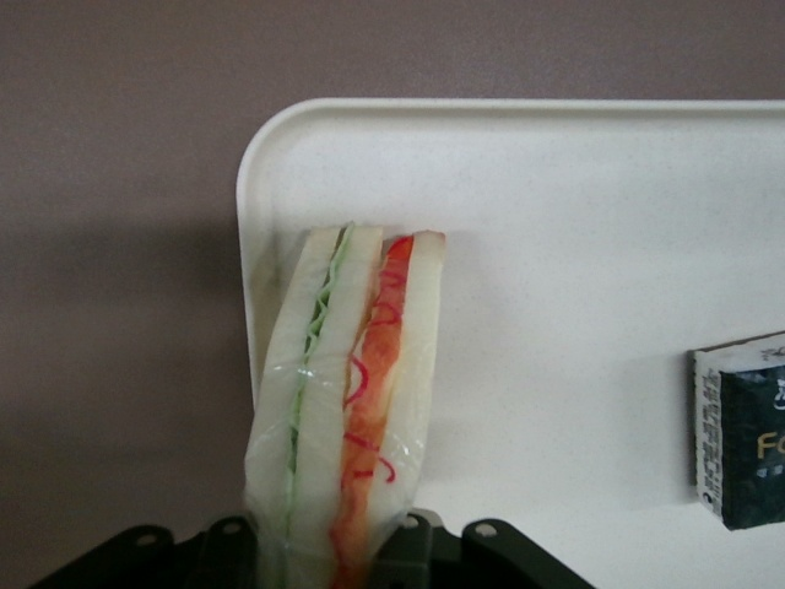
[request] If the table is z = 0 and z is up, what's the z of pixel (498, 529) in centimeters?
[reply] It's 10.0 centimeters up.
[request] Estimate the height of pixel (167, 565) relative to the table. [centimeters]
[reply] Its height is 10.4 centimeters.
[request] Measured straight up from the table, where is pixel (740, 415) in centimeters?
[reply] It's 2.8 centimeters up.
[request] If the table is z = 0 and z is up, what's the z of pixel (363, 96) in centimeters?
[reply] It's 0.0 centimeters up.
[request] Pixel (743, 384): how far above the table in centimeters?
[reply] Its height is 2.8 centimeters.
